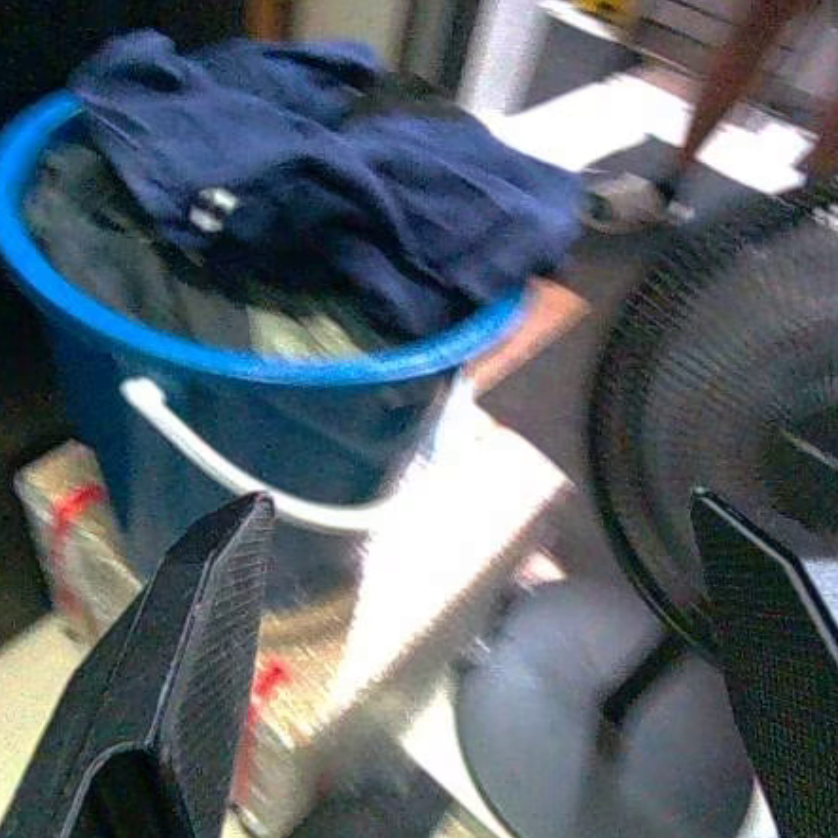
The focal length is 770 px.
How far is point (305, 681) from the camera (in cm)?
56.7
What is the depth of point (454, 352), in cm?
39.1
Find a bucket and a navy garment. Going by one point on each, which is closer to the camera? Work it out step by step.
Bucket: pixel (192, 424), depth ≈ 39.5 cm
Navy garment: pixel (426, 210), depth ≈ 43.7 cm
Depths: 39.5 < 43.7
Answer: bucket
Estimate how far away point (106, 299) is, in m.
0.396
